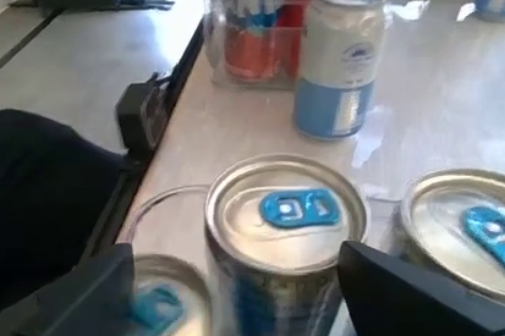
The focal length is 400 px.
the red can at (252, 44) left/right from fingers (mm; count left as positive) ... -36
fingertip line-up move for the silver can at (486, 229) (mm; positive means left and up) ... -67, 8
